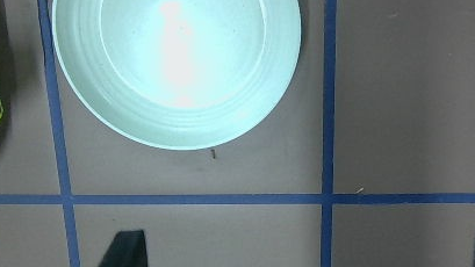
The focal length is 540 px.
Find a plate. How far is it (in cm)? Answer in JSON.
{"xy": [177, 9], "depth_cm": 44.0}
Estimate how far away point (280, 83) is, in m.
0.443
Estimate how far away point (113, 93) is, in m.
0.454
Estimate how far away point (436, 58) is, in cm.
45.3
